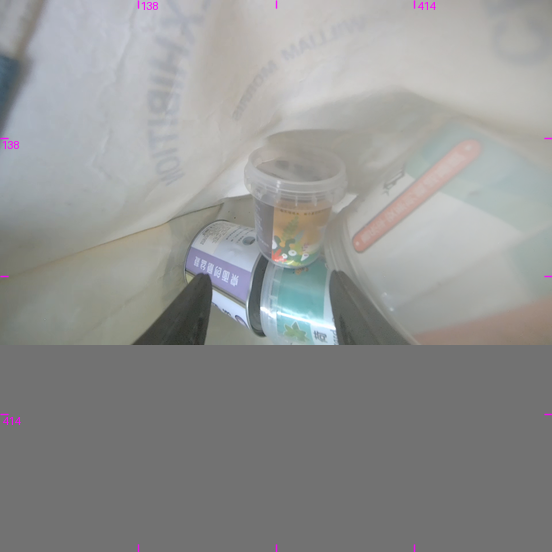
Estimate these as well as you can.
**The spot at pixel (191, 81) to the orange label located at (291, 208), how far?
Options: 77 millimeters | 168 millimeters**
77 millimeters

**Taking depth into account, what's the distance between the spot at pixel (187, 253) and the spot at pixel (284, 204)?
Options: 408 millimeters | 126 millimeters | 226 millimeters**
126 millimeters

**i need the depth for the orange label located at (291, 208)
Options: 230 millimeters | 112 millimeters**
112 millimeters

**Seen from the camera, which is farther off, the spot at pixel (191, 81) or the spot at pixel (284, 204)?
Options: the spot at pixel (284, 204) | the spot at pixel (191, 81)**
the spot at pixel (284, 204)

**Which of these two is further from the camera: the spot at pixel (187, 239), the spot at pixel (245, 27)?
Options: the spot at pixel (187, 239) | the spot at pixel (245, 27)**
the spot at pixel (187, 239)

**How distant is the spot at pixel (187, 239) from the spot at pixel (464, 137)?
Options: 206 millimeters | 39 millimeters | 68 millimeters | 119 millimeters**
206 millimeters

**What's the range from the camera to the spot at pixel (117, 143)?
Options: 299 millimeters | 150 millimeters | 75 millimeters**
75 millimeters

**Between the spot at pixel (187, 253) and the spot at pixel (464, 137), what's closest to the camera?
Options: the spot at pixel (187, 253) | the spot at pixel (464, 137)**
the spot at pixel (464, 137)

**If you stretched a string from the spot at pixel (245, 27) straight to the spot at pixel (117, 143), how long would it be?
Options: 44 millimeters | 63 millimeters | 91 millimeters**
63 millimeters

